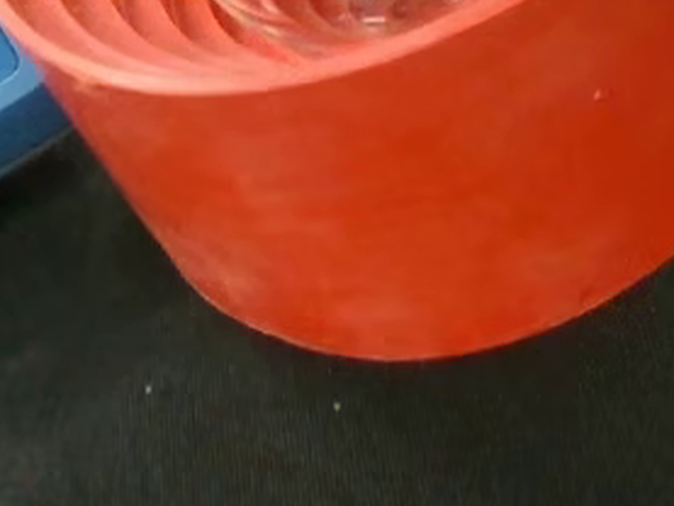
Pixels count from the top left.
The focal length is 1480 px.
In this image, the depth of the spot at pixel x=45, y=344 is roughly 8.0 in.
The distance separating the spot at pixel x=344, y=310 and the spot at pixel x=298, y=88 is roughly 1.5 in.
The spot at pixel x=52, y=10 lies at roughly 6.9 in from the camera.
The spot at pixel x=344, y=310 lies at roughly 7.0 in from the camera.
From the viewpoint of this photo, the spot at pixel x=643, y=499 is 6.4 in away.
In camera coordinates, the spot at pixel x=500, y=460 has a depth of 6.7 in.
